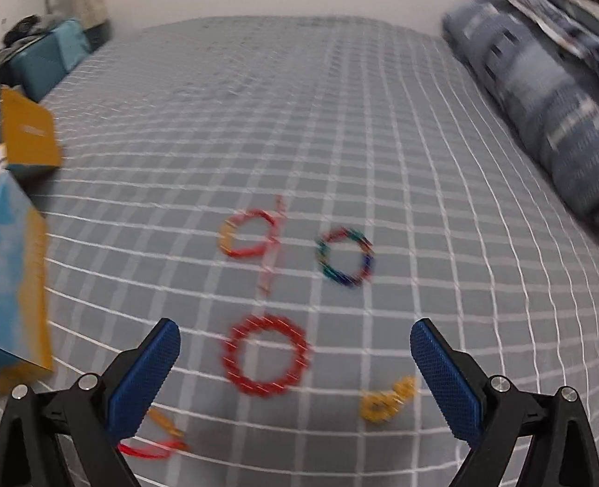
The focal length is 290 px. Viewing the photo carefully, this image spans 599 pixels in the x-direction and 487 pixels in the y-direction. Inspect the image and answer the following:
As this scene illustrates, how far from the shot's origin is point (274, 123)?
45.7cm

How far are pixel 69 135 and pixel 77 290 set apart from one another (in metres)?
0.462

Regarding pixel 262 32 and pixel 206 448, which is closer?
pixel 206 448

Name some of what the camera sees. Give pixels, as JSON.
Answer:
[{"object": "folded blue patterned quilt", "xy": [569, 117]}, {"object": "red-and-orange string bracelet", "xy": [246, 233]}, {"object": "red cord bracelet", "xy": [151, 444]}, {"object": "red beaded ring", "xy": [265, 355]}, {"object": "multicoloured ring", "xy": [344, 257]}]

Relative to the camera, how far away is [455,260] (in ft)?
0.945

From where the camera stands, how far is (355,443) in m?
0.187

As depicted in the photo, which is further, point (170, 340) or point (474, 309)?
point (474, 309)

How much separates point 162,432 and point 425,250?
317 mm

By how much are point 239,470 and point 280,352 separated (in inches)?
4.32

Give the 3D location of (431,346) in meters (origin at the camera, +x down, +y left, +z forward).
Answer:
(0.037, -0.047, 0.091)

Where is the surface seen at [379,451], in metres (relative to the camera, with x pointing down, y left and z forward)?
(0.170, -0.065, 0.181)

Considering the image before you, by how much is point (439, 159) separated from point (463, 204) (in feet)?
0.350

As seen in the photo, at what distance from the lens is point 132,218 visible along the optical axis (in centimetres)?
31.6

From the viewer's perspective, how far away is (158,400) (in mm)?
198

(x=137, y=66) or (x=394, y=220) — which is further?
(x=137, y=66)

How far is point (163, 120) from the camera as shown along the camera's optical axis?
18.52 inches

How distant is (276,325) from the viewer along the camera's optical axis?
242mm

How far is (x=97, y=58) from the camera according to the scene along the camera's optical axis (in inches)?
29.05
